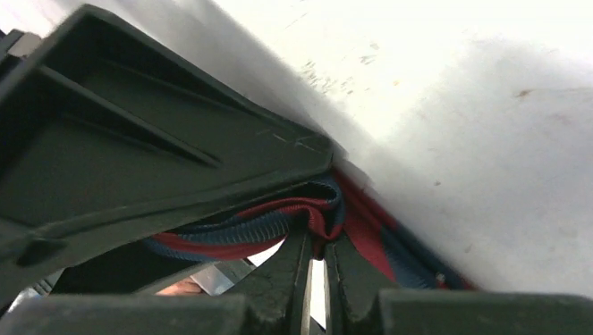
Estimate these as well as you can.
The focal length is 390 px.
What is the distance between the camera and the spot at (551, 286)? I need it in meters. A rough figure will do. 0.10 meters
How much further from the camera does the spot at (468, 216) appear to be than the spot at (377, 11)? I need it in meters. A rough figure will do. 0.02 meters
ok so the spot at (279, 238) and the spot at (127, 137), which one is further away from the camera in this shot The spot at (279, 238)
What is the depth value of the spot at (128, 93)? I need it in meters. A rough figure will do. 0.12 meters
Please report the distance between the lens and the spot at (117, 235). I need it in meters. A rough figure will do. 0.10 meters
Please give distance of the spot at (128, 93) from the spot at (551, 286). I need it in meters. A rough figure will do. 0.13 meters
